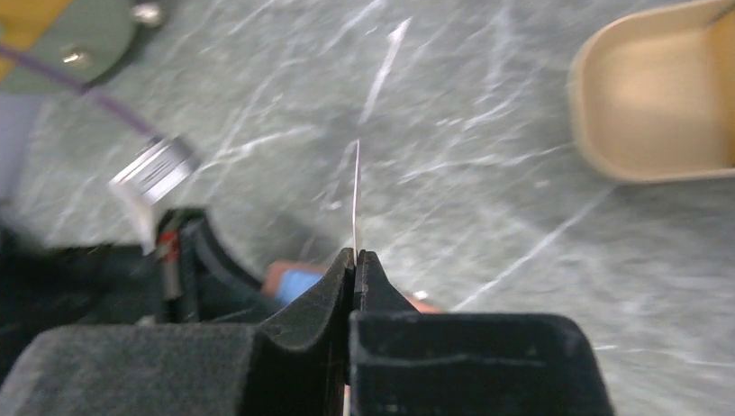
Which one is more distant from the lens: the point at (217, 176) or the point at (22, 134)?
a) the point at (22, 134)
b) the point at (217, 176)
Answer: a) the point at (22, 134)
Distance of the thin grey-white card seen at (355, 206) from the lens?
a) 0.197 m
b) 0.350 m
Answer: b) 0.350 m
Next: depth of the point at (294, 221) minus depth of the point at (699, 230).
a) 0.094 m
b) 0.134 m
Answer: b) 0.134 m
depth from camera for the point at (545, 105)
a) 0.291 m
b) 0.479 m
Answer: a) 0.291 m
